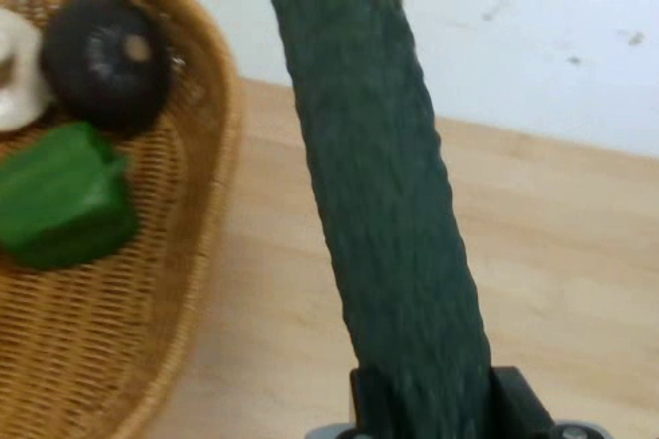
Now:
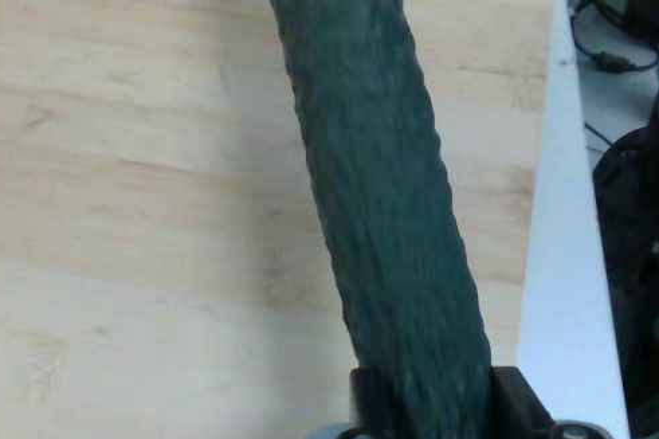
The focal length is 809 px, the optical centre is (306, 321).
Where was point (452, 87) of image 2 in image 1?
[640, 281]
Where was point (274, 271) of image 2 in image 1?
hidden
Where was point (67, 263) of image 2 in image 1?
hidden
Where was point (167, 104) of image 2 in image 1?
hidden
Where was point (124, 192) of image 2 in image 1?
hidden
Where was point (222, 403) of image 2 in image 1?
out of view
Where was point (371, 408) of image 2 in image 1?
on the gripper
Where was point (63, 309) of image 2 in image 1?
hidden
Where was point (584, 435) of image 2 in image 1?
on the gripper
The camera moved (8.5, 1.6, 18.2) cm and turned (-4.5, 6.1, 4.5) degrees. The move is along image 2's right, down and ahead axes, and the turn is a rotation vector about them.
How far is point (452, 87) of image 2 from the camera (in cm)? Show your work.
In image 1: (640, 281)
Lens distortion: small
With the camera's turn undone = (640, 281) rotated by (4.5, -6.1, -4.5) degrees = (539, 197)
Disparity in y = 197 − 87 = 110 px
Pixels from centre = 197 − 321 = -124 px
Depth = (focal length × move down − pixels from centre × move ahead) ÷ disparity = (809 × 1.6 − (-124) × 18.2) ÷ 110 = (1294.4 − (-2256.8)) ÷ 110 = 3551.2 ÷ 110 = 32.3 cm
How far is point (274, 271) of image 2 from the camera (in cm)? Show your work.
In image 1: hidden, so can't triangulate
Estimated depth ≈ 29.8 cm
